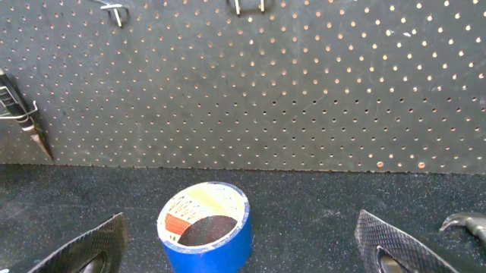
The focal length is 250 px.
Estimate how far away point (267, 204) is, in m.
0.311
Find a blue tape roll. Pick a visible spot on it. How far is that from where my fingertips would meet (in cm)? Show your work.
Where the fingertips would meet: at (242, 215), depth: about 9.9 cm
Blue tape roll: at (220, 257), depth: about 21.5 cm
Forward = object depth - fingertip depth = 21.5 - 9.9 = 11.6 cm
Right of the fingertips: about -1.9 cm
Down from the fingertips: about 7.2 cm
Distance = sqrt(forward^2 + right^2 + down^2) = sqrt(11.6^2 + (-1.9)^2 + 7.2^2) = 13.8 cm
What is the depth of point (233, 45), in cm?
30.1
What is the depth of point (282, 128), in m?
0.338
